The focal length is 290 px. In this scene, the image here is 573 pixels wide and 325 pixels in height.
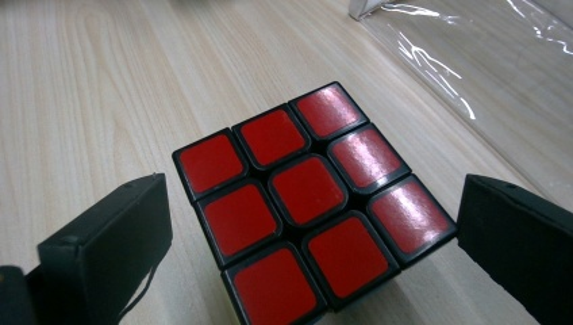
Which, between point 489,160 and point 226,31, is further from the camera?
point 226,31

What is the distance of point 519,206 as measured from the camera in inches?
2.63

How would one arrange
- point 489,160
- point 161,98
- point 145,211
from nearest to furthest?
point 145,211, point 489,160, point 161,98

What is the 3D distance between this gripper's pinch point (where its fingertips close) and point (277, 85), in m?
0.078

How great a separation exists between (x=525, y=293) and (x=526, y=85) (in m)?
0.149

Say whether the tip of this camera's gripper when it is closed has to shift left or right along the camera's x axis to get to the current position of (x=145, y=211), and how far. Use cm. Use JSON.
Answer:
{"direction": "left", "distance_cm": 4.3}

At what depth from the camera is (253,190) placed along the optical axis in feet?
0.248

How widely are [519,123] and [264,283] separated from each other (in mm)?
162

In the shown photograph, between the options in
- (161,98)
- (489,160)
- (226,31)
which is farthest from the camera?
(226,31)

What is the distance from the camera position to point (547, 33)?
7.31 inches

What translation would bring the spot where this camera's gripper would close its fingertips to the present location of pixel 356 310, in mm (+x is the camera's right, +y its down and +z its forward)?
(18, 51, 1)

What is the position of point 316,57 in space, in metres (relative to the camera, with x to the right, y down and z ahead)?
(0.019, -0.064, 0.180)

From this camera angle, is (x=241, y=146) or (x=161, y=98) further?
(x=161, y=98)

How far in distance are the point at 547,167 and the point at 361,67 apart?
106 millimetres

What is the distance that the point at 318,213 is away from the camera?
2.85 inches

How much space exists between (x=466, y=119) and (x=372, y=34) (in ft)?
0.263

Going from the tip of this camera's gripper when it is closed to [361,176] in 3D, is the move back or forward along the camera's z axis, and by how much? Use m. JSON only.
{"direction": "back", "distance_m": 0.036}

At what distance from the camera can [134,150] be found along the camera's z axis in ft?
0.492

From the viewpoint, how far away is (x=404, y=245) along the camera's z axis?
0.068 meters

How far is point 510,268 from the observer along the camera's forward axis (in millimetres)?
69

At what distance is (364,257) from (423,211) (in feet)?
0.064

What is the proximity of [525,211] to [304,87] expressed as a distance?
0.408ft

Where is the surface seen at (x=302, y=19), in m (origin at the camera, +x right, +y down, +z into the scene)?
(0.011, -0.097, 0.199)

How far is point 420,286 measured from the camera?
0.383 feet

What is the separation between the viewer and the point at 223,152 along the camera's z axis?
0.081 m

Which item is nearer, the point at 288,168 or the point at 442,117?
the point at 288,168

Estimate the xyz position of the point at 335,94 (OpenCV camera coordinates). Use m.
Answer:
(0.015, -0.021, 0.090)
